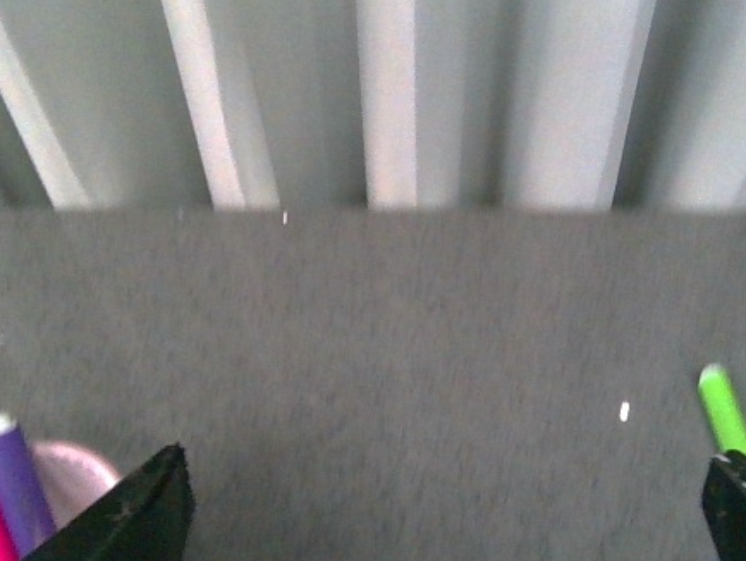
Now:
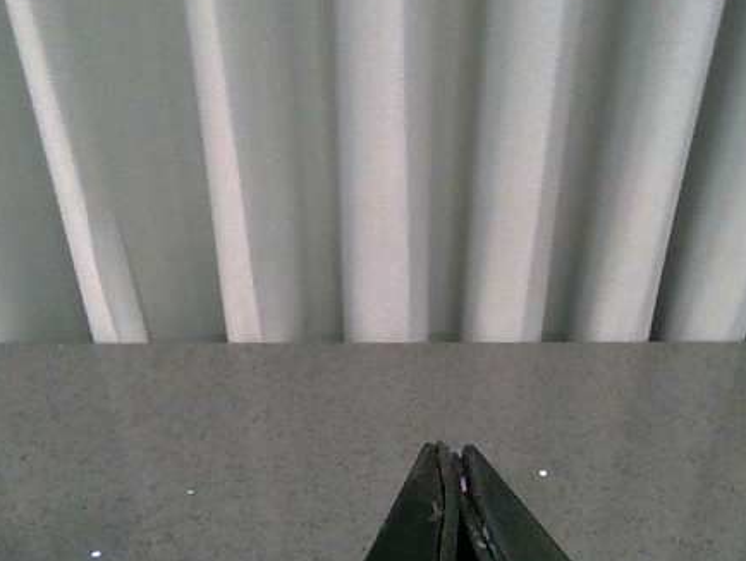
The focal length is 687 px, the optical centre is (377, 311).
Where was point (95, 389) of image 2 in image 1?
[232, 269]
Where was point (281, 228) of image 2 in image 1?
[448, 68]
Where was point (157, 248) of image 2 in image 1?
[290, 94]
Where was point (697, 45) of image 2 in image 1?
out of view
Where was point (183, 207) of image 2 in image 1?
[321, 41]
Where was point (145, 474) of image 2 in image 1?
[315, 379]
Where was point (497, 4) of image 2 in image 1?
out of view
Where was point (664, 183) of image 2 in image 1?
out of view
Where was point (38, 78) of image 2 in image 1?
out of view
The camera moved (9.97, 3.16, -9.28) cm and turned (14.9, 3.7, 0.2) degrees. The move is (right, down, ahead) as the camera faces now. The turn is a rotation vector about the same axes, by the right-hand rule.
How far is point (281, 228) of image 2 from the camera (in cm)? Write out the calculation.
Same point in image 1: (448, 68)
Lens distortion: small
Corrected for the turn = (448, 68) rotated by (-14.9, -3.7, -0.2) degrees = (400, 256)
Shift in x = 400 - 281 = 119 px
Pixels from centre = 400 - 377 = 23 px
Depth = (focal length · move right - pixels from centre · move ahead) / shift = (687 · 9.97 - 23 · (-9.28)) / 119 = (6849.39 - (-213.44)) / 119 = 7062.83 / 119 = 59.4 cm
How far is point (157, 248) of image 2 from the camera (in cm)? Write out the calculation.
Same point in image 1: (290, 94)
Lens distortion: small
Corrected for the turn = (290, 94) rotated by (-14.9, -3.7, -0.2) degrees = (249, 279)
Shift in x = 249 - 157 = 92 px
Pixels from centre = 249 - 377 = -128 px
Depth = (focal length · move right - pixels from centre · move ahead) / shift = (687 · 9.97 - (-128) · (-9.28)) / 92 = (6849.39 - 1187.84) / 92 = 5661.55 / 92 = 61.5 cm
